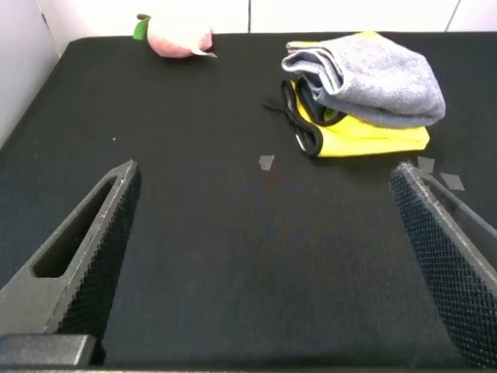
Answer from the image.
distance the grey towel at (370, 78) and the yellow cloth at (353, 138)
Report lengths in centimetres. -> It's about 7.4 centimetres.
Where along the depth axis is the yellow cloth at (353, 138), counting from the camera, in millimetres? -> Roughly 423 millimetres from the viewpoint.
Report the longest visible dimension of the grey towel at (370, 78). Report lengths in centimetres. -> Maybe 22.4 centimetres.
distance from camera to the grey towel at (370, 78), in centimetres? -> 39.7 centimetres from the camera.
